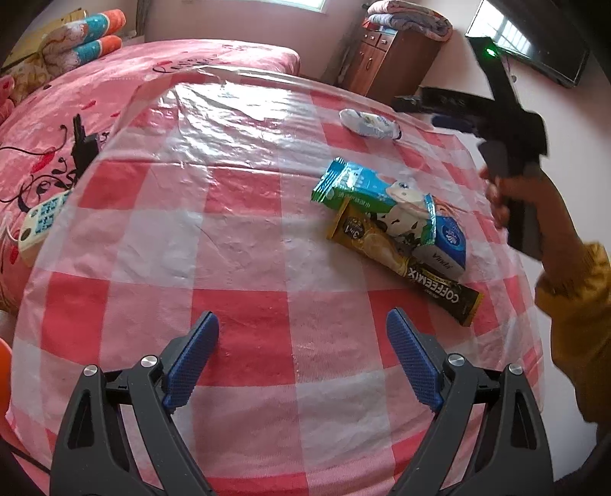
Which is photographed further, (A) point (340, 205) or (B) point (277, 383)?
(A) point (340, 205)

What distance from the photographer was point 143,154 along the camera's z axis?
16.2cm

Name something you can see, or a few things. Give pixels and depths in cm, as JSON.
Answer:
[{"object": "coffee stick", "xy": [405, 263], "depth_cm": 15.9}, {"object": "table", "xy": [237, 244], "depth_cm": 14.7}, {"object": "blue tissue pack", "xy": [449, 240], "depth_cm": 17.3}, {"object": "green packet", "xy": [367, 195], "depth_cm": 16.0}]

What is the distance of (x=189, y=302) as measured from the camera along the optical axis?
0.119 metres

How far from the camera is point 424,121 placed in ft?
3.634

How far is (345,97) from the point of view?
339mm

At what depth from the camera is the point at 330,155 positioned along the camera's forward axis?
0.752 ft

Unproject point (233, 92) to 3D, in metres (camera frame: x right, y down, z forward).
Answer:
(-0.093, -0.212, 0.257)

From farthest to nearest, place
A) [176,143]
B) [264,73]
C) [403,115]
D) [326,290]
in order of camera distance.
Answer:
[403,115] → [264,73] → [176,143] → [326,290]

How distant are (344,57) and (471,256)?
2.463 metres

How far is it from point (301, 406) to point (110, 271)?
139 mm

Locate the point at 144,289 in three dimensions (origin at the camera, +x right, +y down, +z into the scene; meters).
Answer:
(-0.092, 0.023, 0.113)

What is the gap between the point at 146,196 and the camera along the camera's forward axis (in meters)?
0.144

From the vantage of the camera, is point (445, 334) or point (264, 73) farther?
point (264, 73)

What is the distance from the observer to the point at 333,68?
1.876 meters

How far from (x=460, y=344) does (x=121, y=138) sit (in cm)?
36.8

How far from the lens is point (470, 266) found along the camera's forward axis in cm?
20.8

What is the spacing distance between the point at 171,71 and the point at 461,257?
88.6 centimetres
